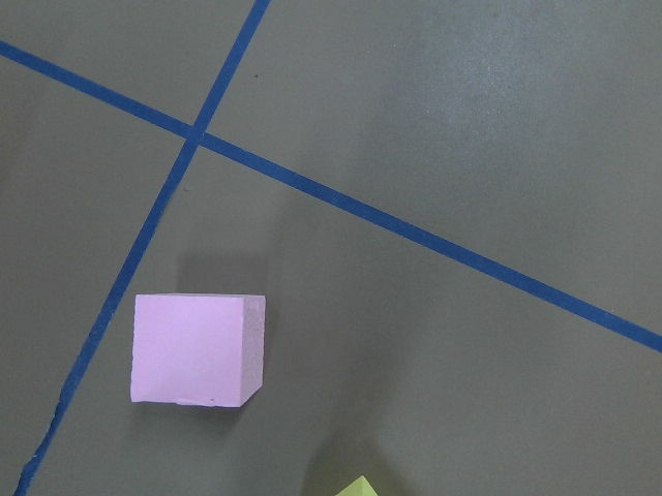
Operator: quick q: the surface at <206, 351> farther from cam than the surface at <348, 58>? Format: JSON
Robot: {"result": false}
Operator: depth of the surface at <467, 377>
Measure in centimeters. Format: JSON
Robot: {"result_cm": 31.6}
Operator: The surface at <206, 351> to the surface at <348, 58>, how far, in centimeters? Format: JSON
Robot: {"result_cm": 22.1}
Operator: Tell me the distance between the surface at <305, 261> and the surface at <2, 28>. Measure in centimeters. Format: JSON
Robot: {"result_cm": 28.8}
